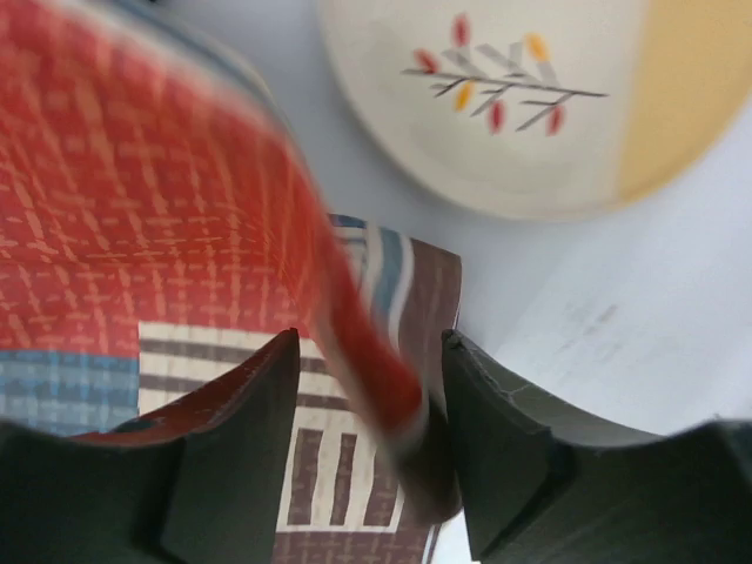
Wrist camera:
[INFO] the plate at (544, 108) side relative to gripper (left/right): right
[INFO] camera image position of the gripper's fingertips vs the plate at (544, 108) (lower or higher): lower
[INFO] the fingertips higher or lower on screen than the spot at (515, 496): higher
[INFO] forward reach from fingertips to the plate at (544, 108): 0.126 m
